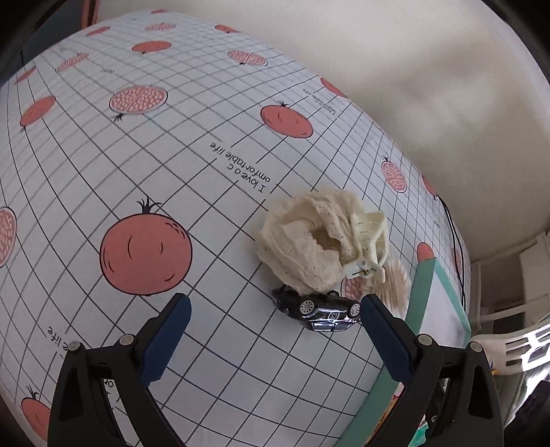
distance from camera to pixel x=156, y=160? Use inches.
6.0
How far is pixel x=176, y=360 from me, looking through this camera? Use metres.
0.115
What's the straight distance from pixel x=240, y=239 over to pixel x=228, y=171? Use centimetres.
6.4
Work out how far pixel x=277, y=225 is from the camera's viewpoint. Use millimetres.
155
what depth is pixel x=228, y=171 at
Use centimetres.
17.9
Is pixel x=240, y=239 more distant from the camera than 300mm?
No.
